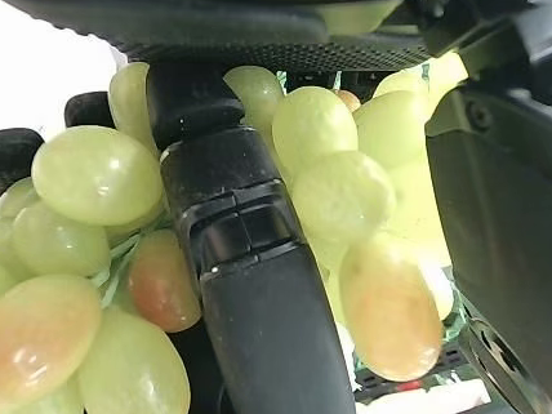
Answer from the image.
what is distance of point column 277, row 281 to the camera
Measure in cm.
6.7 cm
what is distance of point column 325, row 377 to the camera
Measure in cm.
6.9 cm
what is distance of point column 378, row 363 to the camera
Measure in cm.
8.4 cm
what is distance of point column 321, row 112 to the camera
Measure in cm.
8.9 cm
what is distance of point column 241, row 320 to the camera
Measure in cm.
6.6 cm
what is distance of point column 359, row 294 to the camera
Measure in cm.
8.5 cm
